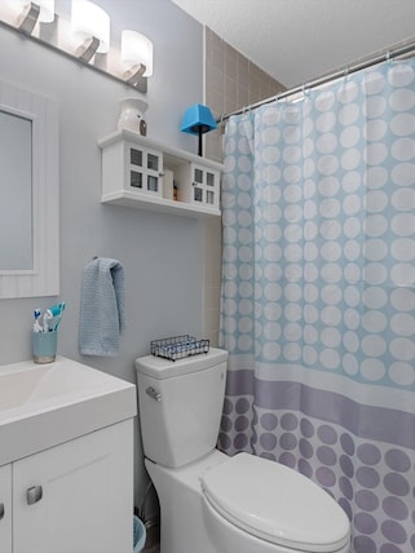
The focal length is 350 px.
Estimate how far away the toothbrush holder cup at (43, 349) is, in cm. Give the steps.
Edge pixels: (44, 331), (44, 363)
True size across the line of sight ~ 10.0 cm
Apparent size = 363 - 331 = 32 px
Distance from the camera = focal length * true size / apparent size = 350 * 10.0 / 32 = 109.4 cm
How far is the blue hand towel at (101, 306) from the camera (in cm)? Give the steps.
Edge pixels: (104, 256), (99, 357)
True size across the line of sight ~ 34.6 cm
Apparent size = sqrt((104 - 99)**2 + (357 - 256)**2) = 101 px
Distance from the camera = focal length * true size / apparent size = 350 * 34.6 / 101 = 119.9 cm
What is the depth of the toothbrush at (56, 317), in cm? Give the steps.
Edge pixels: (61, 301), (52, 330)
True size across the line of sight ~ 9.7 cm
Apparent size = sqrt((61 - 52)**2 + (330 - 301)**2) = 30 px
Distance from the camera = focal length * true size / apparent size = 350 * 9.7 / 30 = 113.2 cm
